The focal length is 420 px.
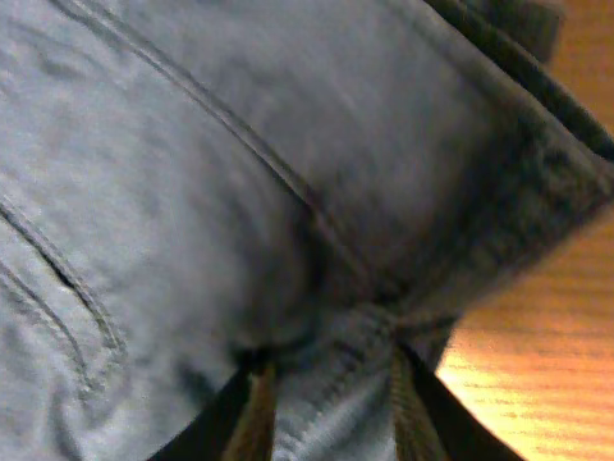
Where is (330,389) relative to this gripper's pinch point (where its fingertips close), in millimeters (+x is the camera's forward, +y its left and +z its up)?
(24, -2, -11)

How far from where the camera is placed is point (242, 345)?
125 millimetres

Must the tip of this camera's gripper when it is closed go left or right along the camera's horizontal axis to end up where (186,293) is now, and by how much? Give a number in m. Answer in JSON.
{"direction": "left", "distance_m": 0.041}

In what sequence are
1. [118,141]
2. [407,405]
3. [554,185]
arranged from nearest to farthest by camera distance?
[407,405] → [554,185] → [118,141]

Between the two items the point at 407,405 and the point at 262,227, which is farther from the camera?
the point at 262,227

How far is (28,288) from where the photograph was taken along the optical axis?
13.6 centimetres

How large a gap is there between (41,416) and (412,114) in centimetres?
15.1

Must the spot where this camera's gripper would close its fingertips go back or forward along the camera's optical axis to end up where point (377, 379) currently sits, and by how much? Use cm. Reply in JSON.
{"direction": "forward", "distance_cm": 2.2}

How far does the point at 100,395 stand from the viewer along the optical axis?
0.443 ft

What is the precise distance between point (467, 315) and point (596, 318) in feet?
0.112

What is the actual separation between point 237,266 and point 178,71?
5.8 centimetres

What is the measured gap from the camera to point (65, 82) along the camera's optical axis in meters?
0.125

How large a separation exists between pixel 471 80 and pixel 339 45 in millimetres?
36

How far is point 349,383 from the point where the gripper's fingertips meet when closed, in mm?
26

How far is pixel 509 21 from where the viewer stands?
0.103 metres

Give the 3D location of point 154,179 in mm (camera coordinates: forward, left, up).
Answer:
(125, 45, 15)

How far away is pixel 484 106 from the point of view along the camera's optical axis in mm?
106

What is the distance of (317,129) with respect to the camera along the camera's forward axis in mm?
114

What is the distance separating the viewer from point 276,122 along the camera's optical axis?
11.6 cm

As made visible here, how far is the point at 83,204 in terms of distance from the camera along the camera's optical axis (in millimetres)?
130

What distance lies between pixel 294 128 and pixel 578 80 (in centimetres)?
7.5

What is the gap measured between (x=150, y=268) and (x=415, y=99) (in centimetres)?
9.1

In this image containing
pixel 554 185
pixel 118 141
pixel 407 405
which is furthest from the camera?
pixel 118 141

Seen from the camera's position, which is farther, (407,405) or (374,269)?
(374,269)

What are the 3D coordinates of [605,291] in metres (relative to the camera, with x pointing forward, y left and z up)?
(0.106, -0.080, -0.016)

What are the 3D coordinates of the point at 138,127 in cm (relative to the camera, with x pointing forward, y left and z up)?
(12.4, 4.9, 3.0)
